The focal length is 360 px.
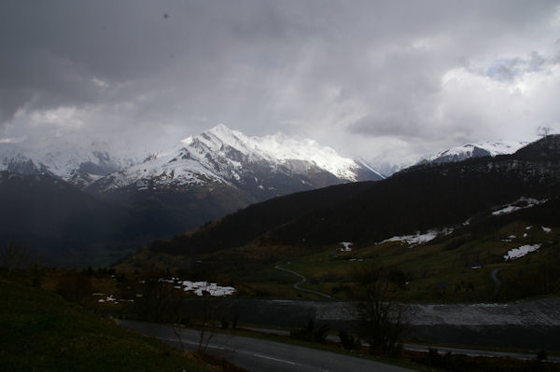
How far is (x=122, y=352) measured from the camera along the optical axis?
60.1ft

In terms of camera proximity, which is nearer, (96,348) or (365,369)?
(96,348)

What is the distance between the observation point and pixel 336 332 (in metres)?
52.0

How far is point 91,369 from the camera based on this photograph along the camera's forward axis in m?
15.5

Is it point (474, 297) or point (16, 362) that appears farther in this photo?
point (474, 297)

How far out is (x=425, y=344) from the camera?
4709 cm

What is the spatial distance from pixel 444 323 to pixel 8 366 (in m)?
56.7

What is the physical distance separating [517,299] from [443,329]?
69.6ft

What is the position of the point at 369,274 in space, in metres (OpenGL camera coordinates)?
(10.85, -10.80, -43.44)

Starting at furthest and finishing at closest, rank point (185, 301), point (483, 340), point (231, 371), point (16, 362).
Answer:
point (185, 301) > point (483, 340) > point (231, 371) > point (16, 362)

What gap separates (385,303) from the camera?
44.4 meters

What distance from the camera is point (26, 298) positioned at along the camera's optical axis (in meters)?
32.1

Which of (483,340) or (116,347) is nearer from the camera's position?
(116,347)

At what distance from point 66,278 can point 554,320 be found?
91543mm

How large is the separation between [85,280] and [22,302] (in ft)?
139

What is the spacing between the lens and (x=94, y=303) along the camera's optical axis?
68062 mm

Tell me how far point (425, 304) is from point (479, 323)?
27.6ft

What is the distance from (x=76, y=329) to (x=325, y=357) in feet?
60.5

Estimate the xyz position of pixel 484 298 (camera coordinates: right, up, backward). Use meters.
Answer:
(43.79, -24.14, -76.25)

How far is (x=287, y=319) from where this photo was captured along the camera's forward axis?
200ft

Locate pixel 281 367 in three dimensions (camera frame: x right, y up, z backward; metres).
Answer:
(0.10, -13.15, -25.77)

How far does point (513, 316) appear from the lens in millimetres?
56188

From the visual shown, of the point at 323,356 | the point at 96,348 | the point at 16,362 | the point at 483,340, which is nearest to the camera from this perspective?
the point at 16,362
